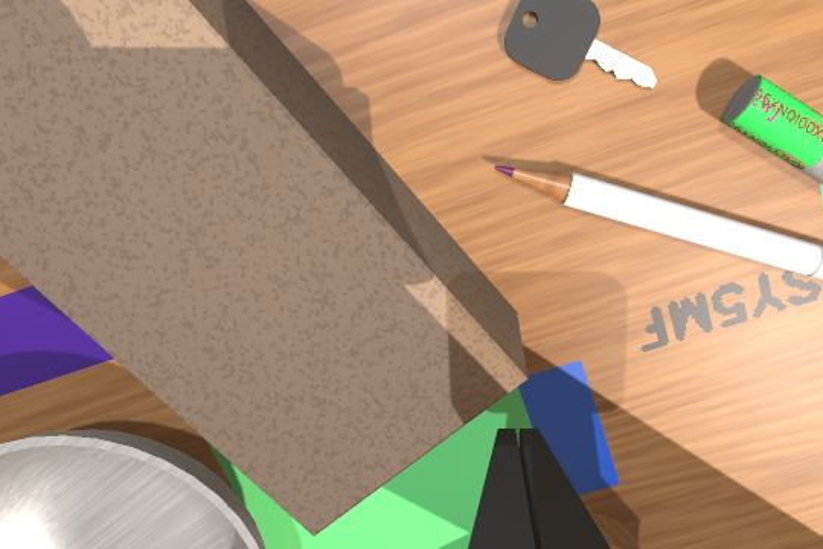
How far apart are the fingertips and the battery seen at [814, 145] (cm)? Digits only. 10.9
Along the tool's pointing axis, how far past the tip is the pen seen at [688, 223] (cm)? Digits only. 4.3
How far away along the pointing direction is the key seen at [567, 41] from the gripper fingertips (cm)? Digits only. 5.1
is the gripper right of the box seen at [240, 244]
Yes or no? yes
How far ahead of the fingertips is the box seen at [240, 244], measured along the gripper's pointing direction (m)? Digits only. 0.009
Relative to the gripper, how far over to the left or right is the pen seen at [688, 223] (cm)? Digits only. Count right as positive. +5.0
